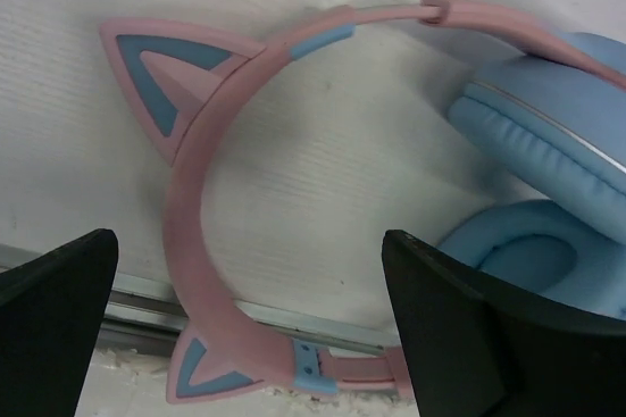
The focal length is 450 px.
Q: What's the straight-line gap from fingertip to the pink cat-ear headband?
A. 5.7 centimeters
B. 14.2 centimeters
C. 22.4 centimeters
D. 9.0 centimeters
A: A
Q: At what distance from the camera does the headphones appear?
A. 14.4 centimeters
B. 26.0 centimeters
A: A
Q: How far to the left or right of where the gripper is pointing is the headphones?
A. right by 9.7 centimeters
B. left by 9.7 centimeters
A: A
